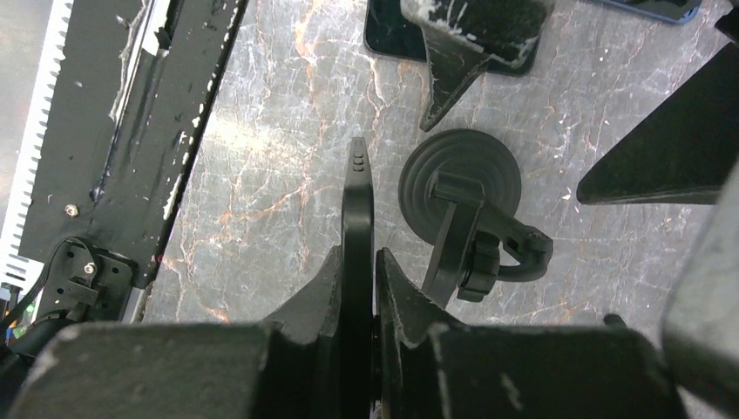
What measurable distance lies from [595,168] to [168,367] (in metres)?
0.19

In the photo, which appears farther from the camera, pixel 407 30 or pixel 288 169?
pixel 288 169

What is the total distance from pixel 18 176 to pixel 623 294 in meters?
0.59

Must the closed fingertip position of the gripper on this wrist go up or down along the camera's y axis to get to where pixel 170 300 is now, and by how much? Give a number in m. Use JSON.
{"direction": "down", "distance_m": 0.071}

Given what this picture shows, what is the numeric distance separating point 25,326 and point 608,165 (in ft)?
1.65

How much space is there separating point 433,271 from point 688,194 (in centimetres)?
9.5

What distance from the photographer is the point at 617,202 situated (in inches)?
6.09

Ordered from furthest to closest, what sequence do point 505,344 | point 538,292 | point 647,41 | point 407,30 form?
point 538,292 → point 647,41 → point 407,30 → point 505,344

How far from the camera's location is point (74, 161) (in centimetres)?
32.2

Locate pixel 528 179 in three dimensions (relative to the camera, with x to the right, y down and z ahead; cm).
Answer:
(15.2, -3.0, 35.5)

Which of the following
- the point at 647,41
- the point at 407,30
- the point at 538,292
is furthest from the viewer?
the point at 538,292

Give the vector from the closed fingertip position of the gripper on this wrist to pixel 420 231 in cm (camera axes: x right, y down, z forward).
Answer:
(5.2, 0.3, 20.8)

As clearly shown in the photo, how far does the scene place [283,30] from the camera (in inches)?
12.06

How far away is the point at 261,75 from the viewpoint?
0.32 meters

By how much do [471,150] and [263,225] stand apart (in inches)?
7.93

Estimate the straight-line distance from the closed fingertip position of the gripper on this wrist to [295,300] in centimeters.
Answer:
6.1

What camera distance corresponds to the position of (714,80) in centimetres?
12.9

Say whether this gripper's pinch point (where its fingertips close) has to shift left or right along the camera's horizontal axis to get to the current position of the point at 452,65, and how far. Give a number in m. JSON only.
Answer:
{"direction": "right", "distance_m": 0.026}

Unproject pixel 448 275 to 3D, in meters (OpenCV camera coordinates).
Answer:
(0.035, 0.028, 0.166)

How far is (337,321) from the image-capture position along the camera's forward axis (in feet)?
0.26

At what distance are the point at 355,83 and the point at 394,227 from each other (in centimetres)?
13.5

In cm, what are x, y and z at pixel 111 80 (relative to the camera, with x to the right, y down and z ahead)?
(-21.0, -10.6, 30.5)

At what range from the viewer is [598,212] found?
1.209ft

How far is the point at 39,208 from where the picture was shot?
33.2 cm

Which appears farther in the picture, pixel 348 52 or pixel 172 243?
pixel 172 243

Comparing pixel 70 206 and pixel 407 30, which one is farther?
pixel 70 206

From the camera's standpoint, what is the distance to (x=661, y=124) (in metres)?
0.14
